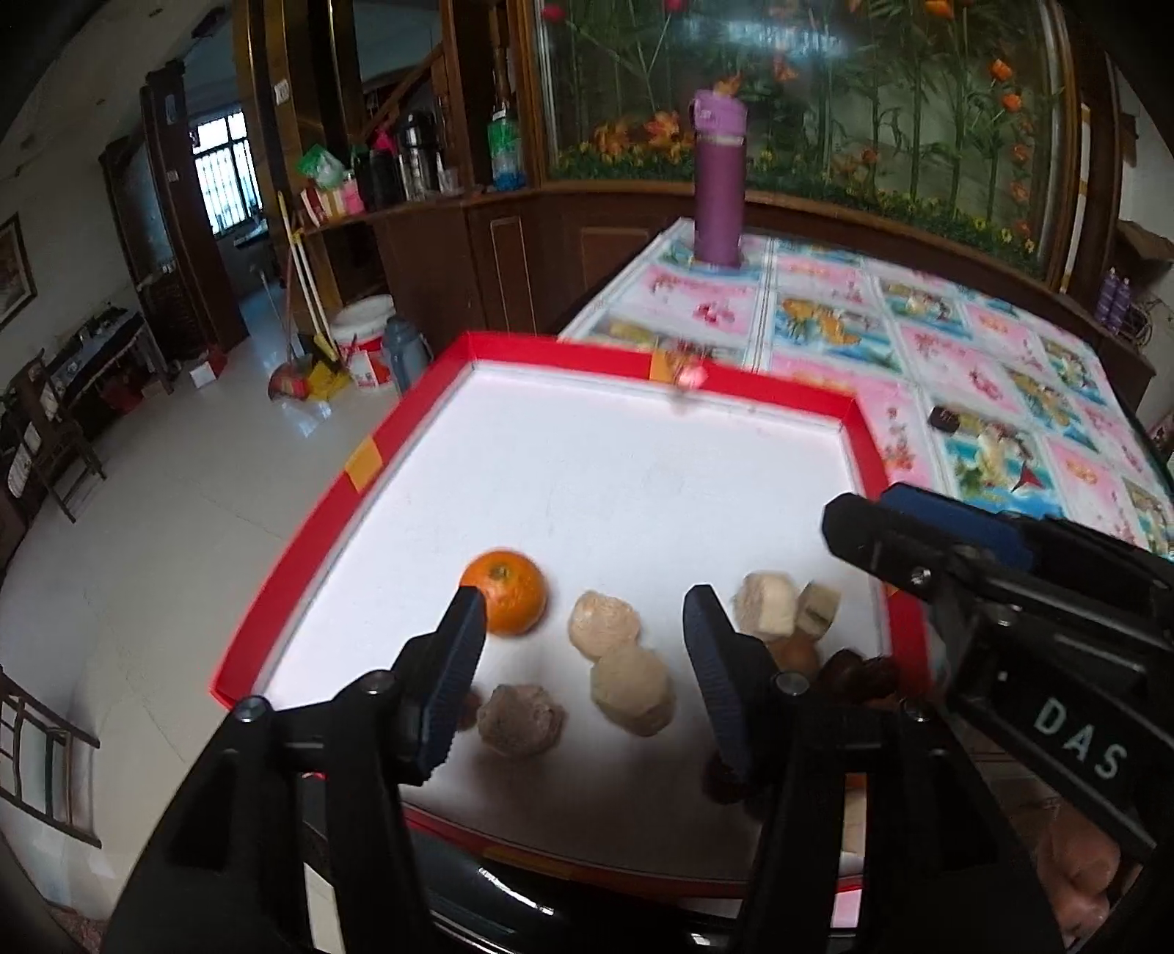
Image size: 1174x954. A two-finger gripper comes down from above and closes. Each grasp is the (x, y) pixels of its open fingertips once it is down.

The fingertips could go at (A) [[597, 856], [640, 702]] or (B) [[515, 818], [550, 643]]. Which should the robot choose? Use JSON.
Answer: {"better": "B", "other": "misses"}

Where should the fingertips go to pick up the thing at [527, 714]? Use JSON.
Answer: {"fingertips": [[488, 794], [557, 660]]}

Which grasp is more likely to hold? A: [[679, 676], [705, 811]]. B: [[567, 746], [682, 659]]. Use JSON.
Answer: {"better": "B", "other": "slips"}

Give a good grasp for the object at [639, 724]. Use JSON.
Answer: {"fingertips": [[584, 749], [674, 658]]}

